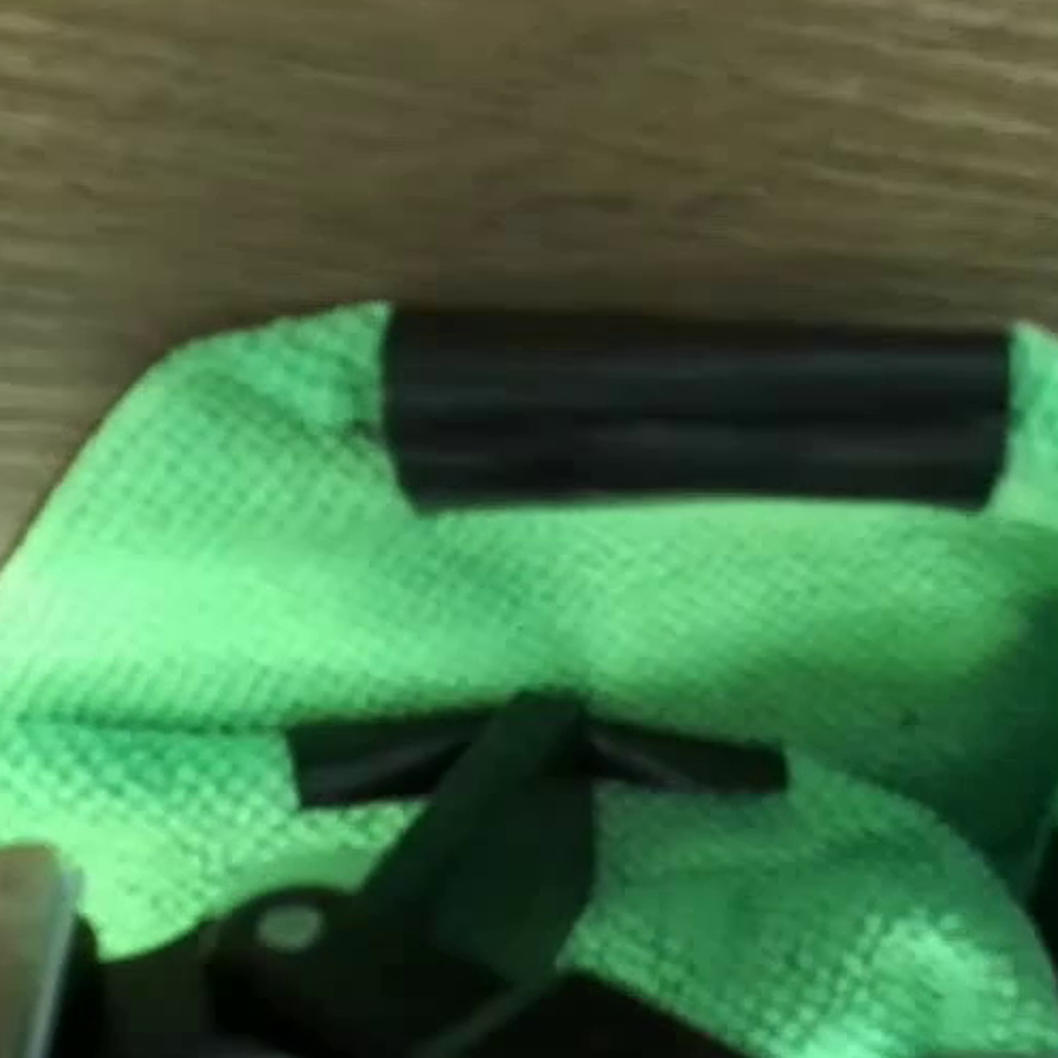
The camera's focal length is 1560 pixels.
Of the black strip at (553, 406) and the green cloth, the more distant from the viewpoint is the green cloth.
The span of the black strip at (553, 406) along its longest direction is five centimetres.
